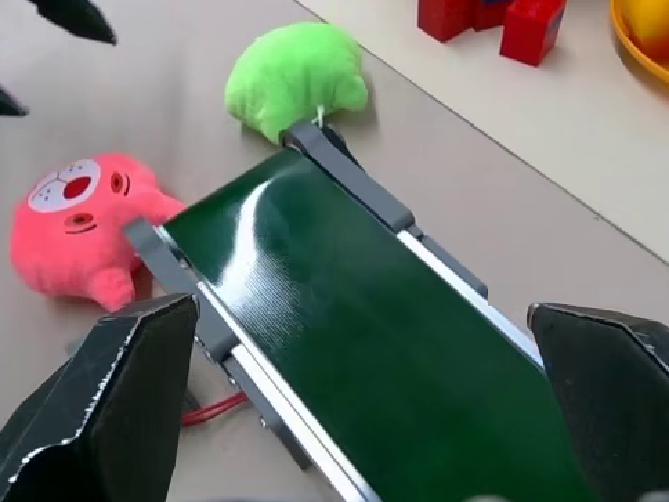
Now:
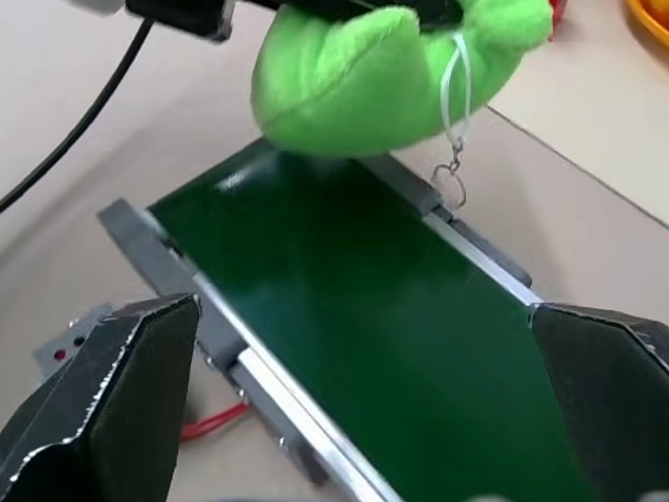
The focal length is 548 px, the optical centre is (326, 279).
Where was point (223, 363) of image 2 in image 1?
[218, 356]
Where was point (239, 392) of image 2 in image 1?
[233, 382]
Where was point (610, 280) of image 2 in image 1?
[579, 291]
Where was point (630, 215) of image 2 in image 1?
[604, 231]
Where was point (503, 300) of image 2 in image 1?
[466, 310]
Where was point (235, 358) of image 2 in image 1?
[229, 353]
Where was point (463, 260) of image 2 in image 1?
[431, 273]
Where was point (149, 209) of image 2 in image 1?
[164, 225]
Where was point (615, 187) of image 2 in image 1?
[592, 205]
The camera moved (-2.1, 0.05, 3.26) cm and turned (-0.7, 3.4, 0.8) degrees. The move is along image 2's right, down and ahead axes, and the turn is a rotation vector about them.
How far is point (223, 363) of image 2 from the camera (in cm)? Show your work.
Same point in image 1: (218, 356)
Lens distortion: small
Corrected for the turn = (218, 356) rotated by (0.7, -3.4, -0.8) degrees = (185, 352)
Shift in x = 185 - 223 = -38 px
Pixels from centre = 185 - 326 = -141 px
Depth = (focal length * move right - pixels from centre * move ahead) / shift = (548 * (-2.1) - (-141) * 3.26) / (-38) = (-1150.8 - (-459.66)) / (-38) = -691.14 / (-38) = 18.2 cm
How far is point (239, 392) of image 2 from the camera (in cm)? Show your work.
Same point in image 1: (233, 382)
Lens distortion: small
Corrected for the turn = (233, 382) rotated by (0.7, -3.4, -0.8) degrees = (201, 378)
Shift in x = 201 - 239 = -38 px
Pixels from centre = 201 - 326 = -125 px
Depth = (focal length * move right - pixels from centre * move ahead) / shift = (548 * (-2.1) - (-125) * 3.26) / (-38) = (-1150.8 - (-407.5)) / (-38) = -743.3 / (-38) = 19.6 cm
